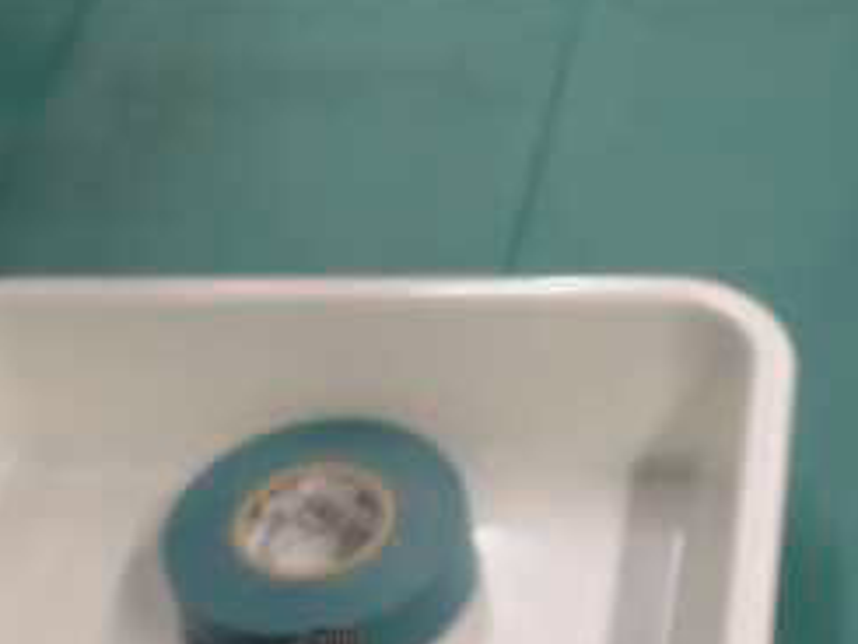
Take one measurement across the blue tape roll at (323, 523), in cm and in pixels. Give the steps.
Real span ≈ 6.9 cm
Edges: (166, 546), (471, 546)
Apparent span = 471 − 166 = 305 px
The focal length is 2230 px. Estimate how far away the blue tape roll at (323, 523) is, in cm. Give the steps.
Depth = focal length × real span ÷ apparent span = 2230 × 6.9 ÷ 305 = 50.4 cm
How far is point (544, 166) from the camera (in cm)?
63.0
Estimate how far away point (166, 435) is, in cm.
55.6
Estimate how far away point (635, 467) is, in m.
0.544
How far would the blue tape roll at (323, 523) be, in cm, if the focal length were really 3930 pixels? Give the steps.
Depth = focal length × real span ÷ apparent span = 3930 × 6.9 ÷ 305 = 88.9 cm
